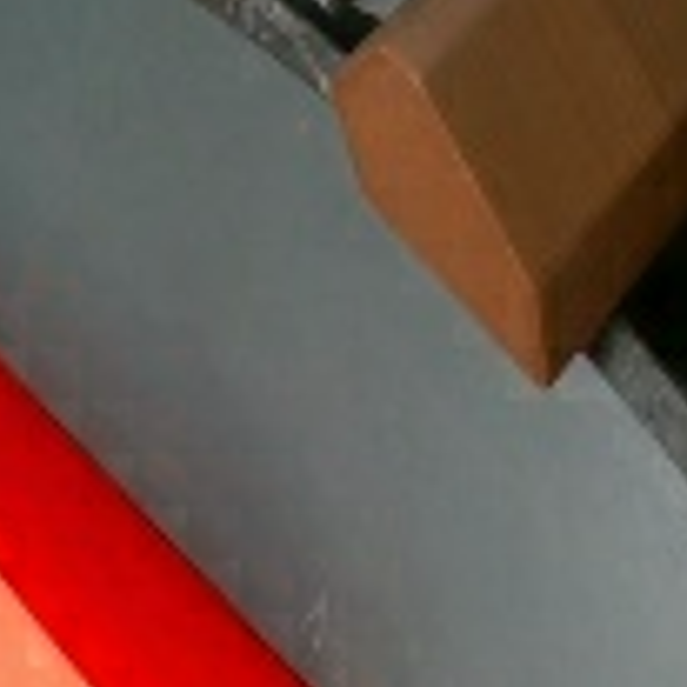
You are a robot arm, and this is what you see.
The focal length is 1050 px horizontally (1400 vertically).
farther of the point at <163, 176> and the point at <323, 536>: the point at <163, 176>
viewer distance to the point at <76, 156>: 31.6 centimetres
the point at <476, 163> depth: 12.0 centimetres
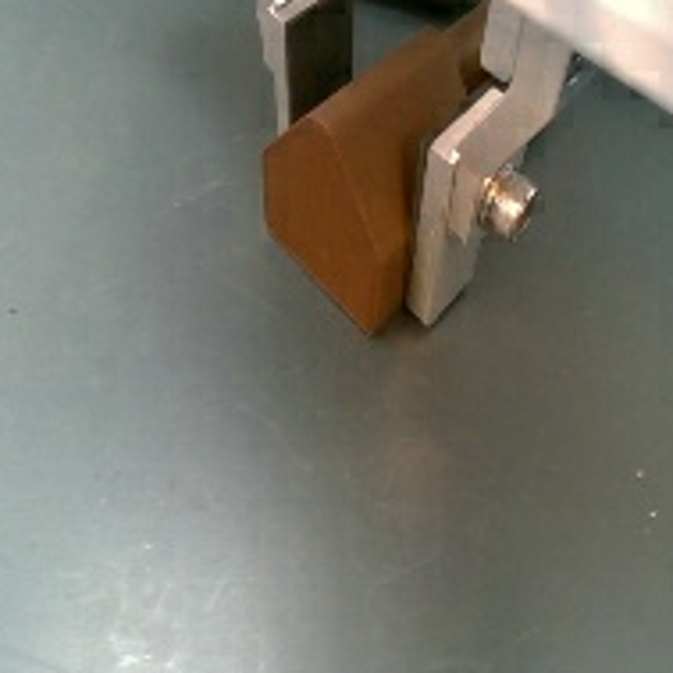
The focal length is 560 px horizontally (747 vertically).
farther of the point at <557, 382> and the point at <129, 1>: the point at <129, 1>
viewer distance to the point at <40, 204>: 15.0 centimetres
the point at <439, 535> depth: 11.5 centimetres
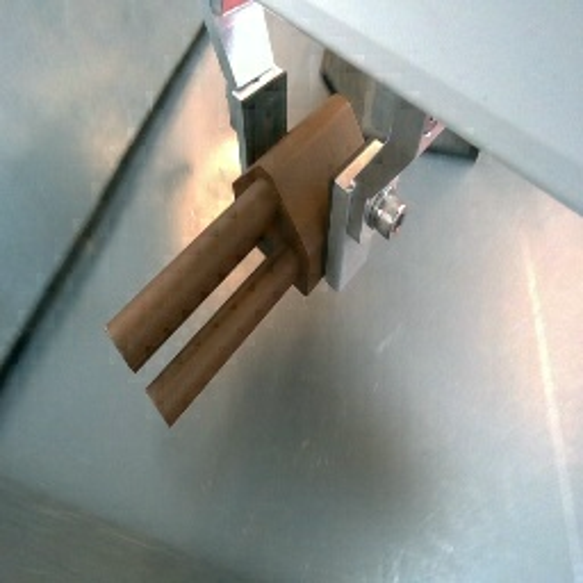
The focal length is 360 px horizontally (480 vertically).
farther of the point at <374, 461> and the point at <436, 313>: the point at <436, 313>
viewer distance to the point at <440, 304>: 18.4 centimetres
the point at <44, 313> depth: 18.8 centimetres
